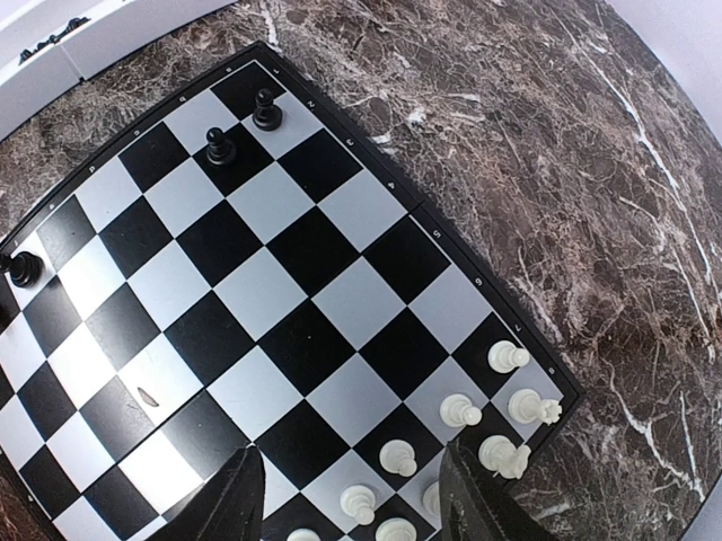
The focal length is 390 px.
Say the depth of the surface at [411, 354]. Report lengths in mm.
174 mm
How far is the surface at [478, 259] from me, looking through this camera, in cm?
18.8 cm
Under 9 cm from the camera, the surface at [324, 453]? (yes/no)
no
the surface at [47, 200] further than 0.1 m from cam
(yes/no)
yes
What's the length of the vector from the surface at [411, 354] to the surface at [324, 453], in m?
0.060 m
